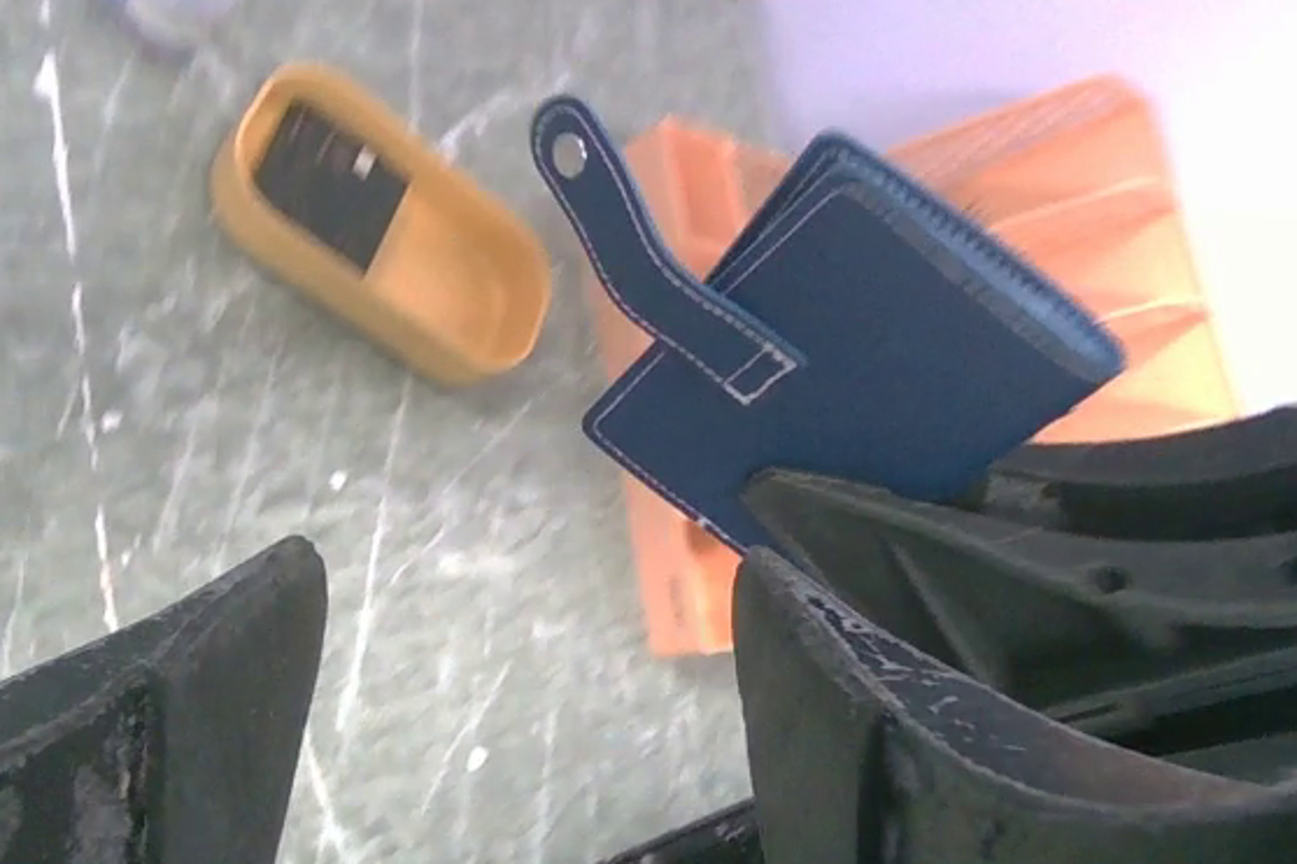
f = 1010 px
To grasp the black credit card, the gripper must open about 7.2 cm.
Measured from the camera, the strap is 22.3 cm away.
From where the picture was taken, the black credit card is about 52.0 cm away.
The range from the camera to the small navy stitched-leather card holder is 21.9 cm.
